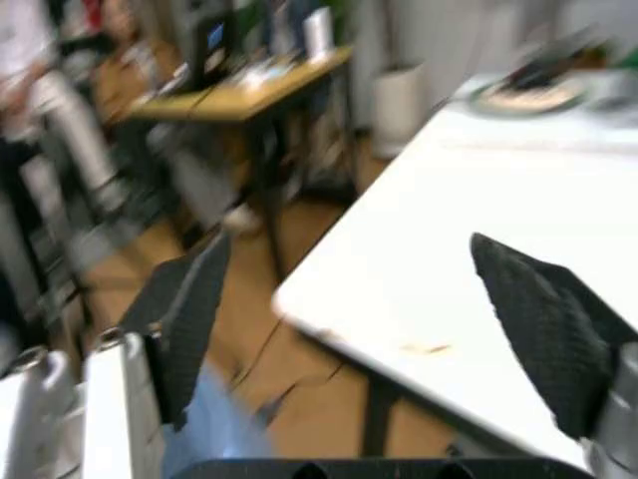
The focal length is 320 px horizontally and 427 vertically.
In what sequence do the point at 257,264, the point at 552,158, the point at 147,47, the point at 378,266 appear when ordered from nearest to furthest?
the point at 378,266
the point at 552,158
the point at 257,264
the point at 147,47

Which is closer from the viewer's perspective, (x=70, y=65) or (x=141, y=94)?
(x=141, y=94)

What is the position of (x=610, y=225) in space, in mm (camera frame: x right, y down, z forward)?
(340, -12, 368)

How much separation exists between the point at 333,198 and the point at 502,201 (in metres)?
1.675

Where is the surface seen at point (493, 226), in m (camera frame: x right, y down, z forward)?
(0.225, -0.013, 0.406)

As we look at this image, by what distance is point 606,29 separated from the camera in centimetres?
187.5

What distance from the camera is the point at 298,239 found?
6.648 feet

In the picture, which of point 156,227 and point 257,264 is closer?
point 257,264

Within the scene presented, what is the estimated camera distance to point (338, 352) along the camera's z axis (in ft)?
1.101

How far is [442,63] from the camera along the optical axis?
2.454 m

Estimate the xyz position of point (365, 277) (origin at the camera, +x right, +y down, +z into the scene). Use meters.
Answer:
(0.058, 0.034, 0.382)

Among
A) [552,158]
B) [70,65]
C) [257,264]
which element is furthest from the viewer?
[70,65]

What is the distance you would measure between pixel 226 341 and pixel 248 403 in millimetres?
318

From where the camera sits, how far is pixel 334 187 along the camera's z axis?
81.27 inches

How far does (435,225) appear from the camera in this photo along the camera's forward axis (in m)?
0.431

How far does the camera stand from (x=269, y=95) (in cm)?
129.1

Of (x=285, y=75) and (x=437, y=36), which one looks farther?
(x=437, y=36)

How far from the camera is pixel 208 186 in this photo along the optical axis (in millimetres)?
1992

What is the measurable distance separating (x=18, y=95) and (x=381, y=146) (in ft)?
8.387

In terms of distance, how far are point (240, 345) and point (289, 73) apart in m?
0.984

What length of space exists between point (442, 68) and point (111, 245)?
2.660m

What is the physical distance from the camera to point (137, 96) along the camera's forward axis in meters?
2.065

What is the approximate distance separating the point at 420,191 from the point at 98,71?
2241 mm
